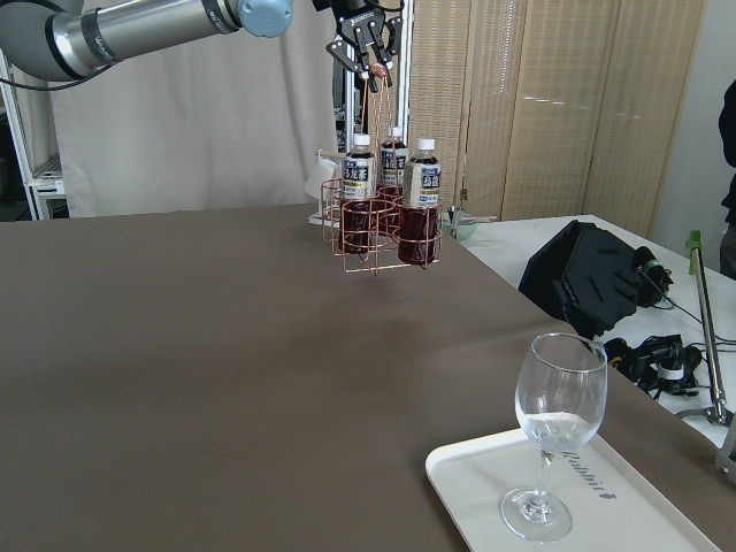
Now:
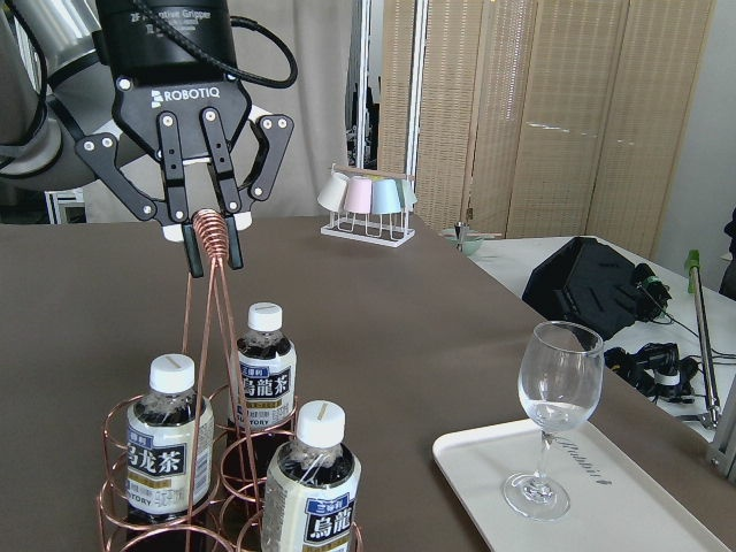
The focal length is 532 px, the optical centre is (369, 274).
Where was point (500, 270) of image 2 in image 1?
[496, 256]
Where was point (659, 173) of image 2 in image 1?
[657, 146]
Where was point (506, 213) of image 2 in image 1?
[501, 192]
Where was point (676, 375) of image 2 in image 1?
[680, 369]
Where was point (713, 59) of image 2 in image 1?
[713, 26]
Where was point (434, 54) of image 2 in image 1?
[423, 29]
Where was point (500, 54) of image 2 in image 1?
[493, 27]
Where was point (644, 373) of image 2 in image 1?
[647, 367]
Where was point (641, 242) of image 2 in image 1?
[639, 217]
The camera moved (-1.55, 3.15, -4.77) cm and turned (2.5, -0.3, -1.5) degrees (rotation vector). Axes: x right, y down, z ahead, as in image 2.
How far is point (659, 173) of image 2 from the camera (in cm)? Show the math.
Same point in image 1: (657, 146)
Lens distortion: small
With the camera's turn undone = (657, 146) rotated by (-2.5, 0.3, 1.5) degrees = (661, 178)
Parallax in y = 178 − 173 = 5 px, too small to triangulate
Depth ≈ 249.4 cm
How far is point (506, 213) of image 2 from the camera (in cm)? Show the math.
Same point in image 1: (501, 192)
Lens distortion: small
With the camera's turn undone = (501, 192) rotated by (-2.5, 0.3, 1.5) degrees = (505, 219)
Parallax in y = 219 − 213 = 6 px, too small to triangulate
Depth ≈ 244.2 cm
